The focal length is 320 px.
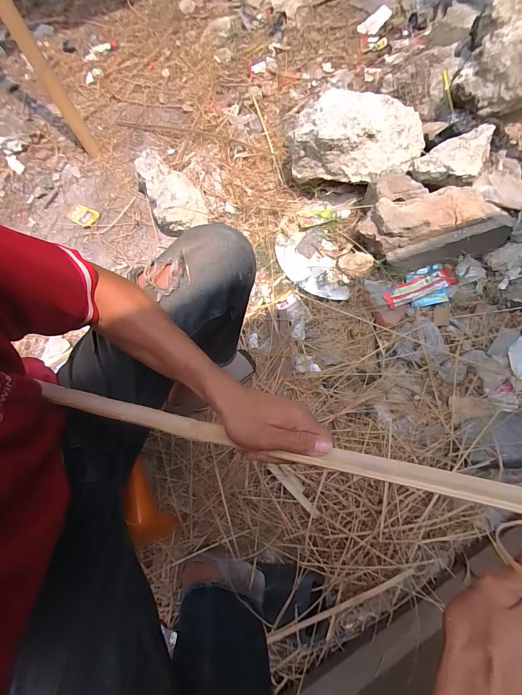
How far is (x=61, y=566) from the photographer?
0.44 m

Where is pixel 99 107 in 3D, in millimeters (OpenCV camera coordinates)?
(-583, -866, 1158)

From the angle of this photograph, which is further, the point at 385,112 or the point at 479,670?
the point at 385,112

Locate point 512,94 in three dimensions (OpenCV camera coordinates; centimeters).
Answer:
(66.4, -66.9, 84.8)

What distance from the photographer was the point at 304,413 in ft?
1.11

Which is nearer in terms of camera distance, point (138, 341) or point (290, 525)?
point (138, 341)

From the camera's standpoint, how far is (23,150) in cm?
110.0

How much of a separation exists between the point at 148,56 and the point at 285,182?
2.551ft

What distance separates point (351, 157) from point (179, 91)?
75.0 cm

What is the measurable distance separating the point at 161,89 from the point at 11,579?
1.48 metres

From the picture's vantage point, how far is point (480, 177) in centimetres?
93.1

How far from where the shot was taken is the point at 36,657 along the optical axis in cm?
36.0

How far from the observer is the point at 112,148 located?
110.3 cm

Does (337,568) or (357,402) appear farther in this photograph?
(357,402)

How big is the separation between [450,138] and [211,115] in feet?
2.52

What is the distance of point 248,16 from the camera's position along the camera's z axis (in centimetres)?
126.2

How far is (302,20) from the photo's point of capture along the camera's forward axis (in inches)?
49.05

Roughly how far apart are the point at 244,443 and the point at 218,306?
0.697ft

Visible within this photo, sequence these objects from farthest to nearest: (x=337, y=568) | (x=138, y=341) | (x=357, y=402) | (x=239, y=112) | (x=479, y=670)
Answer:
(x=239, y=112), (x=357, y=402), (x=337, y=568), (x=138, y=341), (x=479, y=670)

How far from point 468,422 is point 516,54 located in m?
0.94

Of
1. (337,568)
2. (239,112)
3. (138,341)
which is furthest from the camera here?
(239,112)

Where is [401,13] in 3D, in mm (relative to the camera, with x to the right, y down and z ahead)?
(525, -1254, 1202)

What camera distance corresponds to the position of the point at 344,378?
832 millimetres
